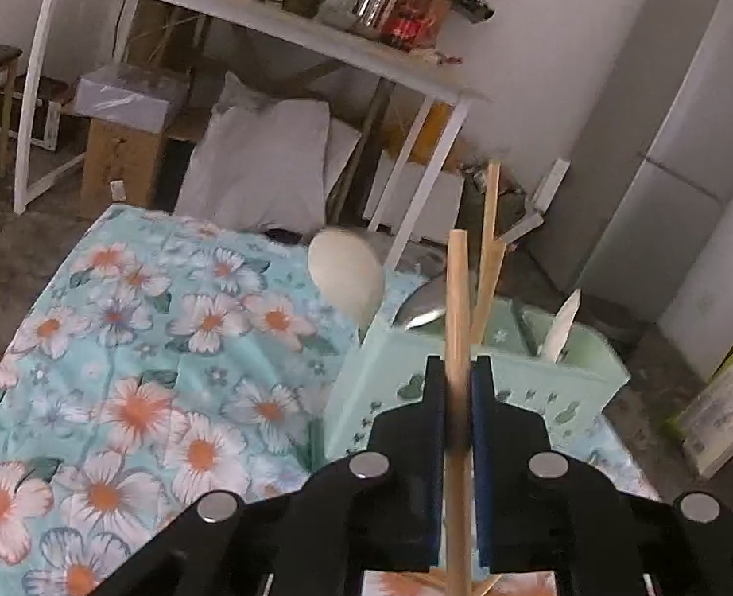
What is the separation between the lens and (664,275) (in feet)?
6.67

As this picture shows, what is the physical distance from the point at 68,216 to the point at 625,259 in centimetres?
218.3

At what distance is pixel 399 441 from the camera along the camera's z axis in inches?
3.61

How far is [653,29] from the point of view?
1762mm

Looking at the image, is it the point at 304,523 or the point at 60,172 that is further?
the point at 60,172

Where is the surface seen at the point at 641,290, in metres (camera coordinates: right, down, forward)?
(1.300, -0.015, 2.070)

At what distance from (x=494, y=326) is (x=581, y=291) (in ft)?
6.37

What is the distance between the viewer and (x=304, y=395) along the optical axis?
0.38m

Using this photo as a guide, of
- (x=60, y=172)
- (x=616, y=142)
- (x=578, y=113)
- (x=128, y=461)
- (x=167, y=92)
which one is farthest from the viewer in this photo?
(x=578, y=113)

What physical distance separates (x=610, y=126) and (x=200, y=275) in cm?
215.1

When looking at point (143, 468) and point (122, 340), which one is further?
point (122, 340)

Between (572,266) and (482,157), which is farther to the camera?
(482,157)

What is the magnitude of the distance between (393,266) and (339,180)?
661mm

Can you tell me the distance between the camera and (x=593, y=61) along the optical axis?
206.5 cm

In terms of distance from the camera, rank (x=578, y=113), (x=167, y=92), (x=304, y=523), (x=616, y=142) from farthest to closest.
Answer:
(x=578, y=113)
(x=616, y=142)
(x=167, y=92)
(x=304, y=523)

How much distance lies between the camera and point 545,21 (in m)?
1.97

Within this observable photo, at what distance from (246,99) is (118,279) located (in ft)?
4.33

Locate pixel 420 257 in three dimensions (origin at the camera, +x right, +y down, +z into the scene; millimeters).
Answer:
(181, -135, 1618)

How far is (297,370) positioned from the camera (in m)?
0.39

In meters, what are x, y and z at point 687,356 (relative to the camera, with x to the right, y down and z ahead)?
(1.537, 0.324, 1.999)

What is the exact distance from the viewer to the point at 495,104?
217.6 cm

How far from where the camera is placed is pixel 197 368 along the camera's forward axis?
13.51 inches

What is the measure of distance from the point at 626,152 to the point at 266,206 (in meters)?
1.52
